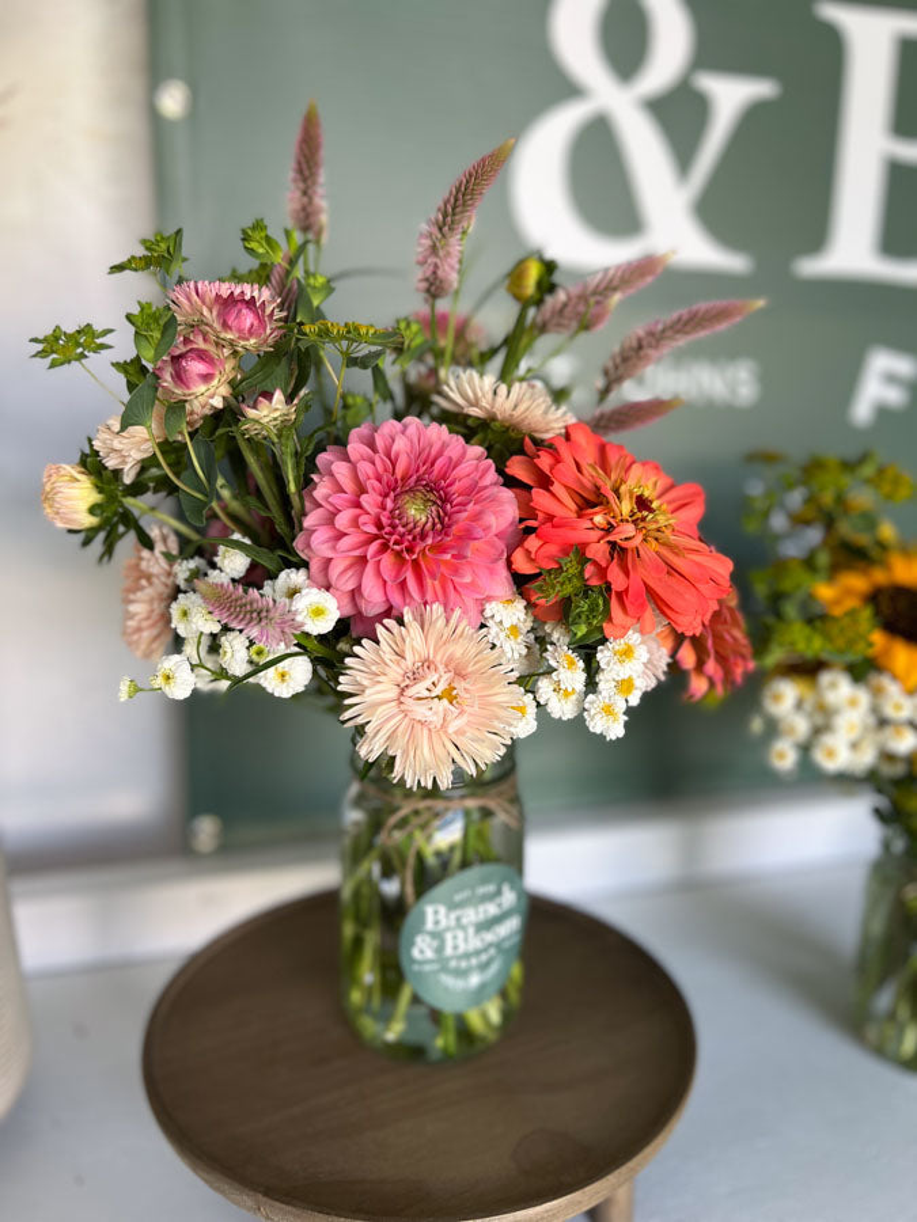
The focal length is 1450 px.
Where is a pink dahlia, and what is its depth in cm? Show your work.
Location: (408, 523)
Edge pixels: (307, 507), (514, 542)
Apparent size = √((514 − 307)² + (542 − 507)²) = 210 px
Actual size ≈ 8.3 cm
Depth = focal length × actual size / apparent size = 1450 × 8.3 / 210 = 57.3 cm
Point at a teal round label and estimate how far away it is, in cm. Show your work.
Location: (465, 937)
Edge pixels: (427, 1004), (507, 865)
Apparent size = √((507 − 427)² + (1004 − 865)²) = 160 px
Actual size ≈ 7.6 cm
Depth = focal length × actual size / apparent size = 1450 × 7.6 / 160 = 68.9 cm
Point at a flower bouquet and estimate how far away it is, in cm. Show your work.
Location: (404, 560)
Edge pixels: (309, 112), (506, 1021)
Apparent size = √((506 − 309)² + (1021 − 112)²) = 930 px
Actual size ≈ 38.5 cm
Depth = focal length × actual size / apparent size = 1450 × 38.5 / 930 = 60.0 cm
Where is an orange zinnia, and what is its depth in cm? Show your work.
Location: (618, 532)
Edge pixels: (518, 456), (713, 611)
Apparent size = √((713 − 518)² + (611 − 456)²) = 249 px
Actual size ≈ 10.1 cm
Depth = focal length × actual size / apparent size = 1450 × 10.1 / 249 = 58.8 cm
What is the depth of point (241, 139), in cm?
80.5
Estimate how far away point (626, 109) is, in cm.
87.3
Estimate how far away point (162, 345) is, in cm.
55.9
